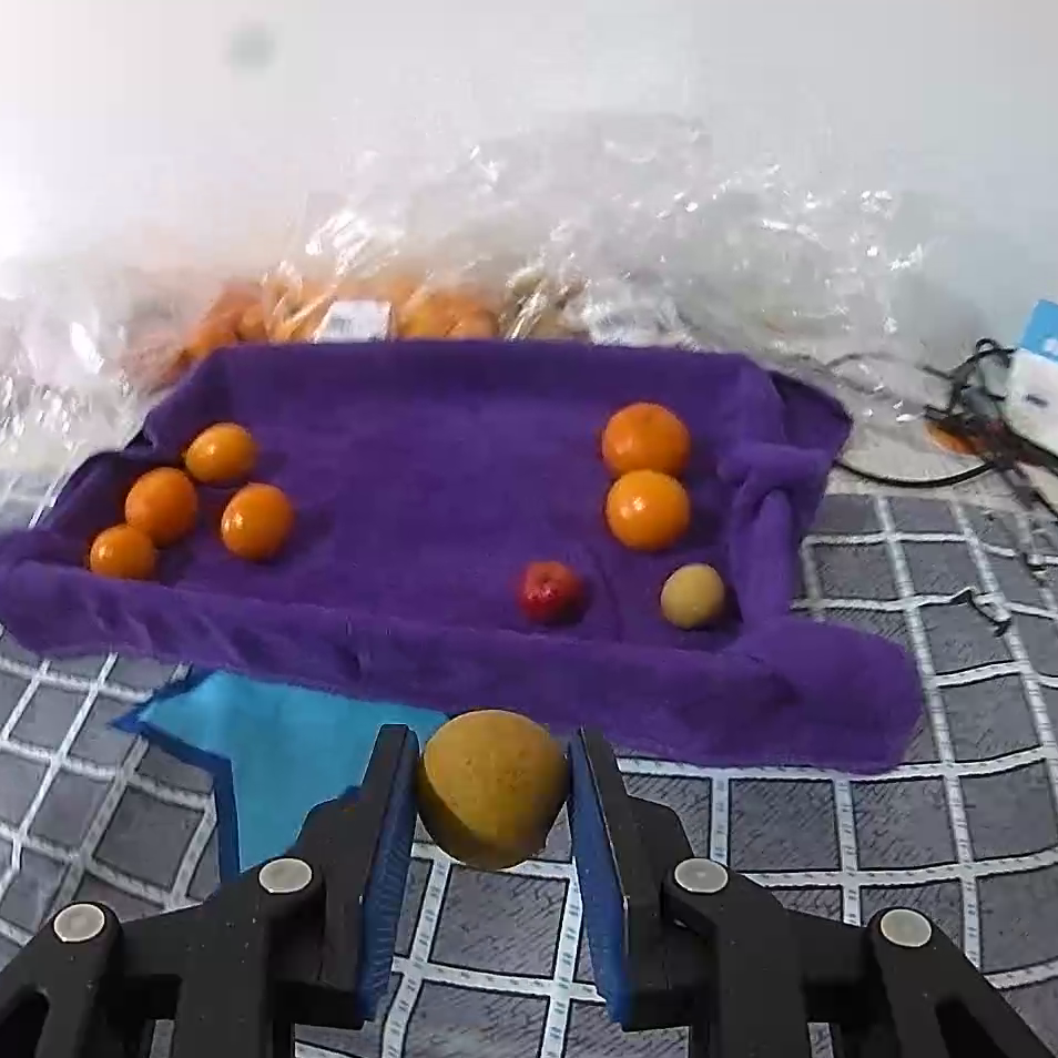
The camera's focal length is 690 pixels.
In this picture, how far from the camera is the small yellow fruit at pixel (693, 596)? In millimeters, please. 240 millimeters
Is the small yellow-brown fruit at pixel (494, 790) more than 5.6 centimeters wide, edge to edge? no
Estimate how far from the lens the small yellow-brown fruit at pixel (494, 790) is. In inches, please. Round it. 4 inches
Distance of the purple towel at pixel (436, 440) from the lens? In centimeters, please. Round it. 36 centimeters
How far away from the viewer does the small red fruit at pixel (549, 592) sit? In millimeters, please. 250 millimeters
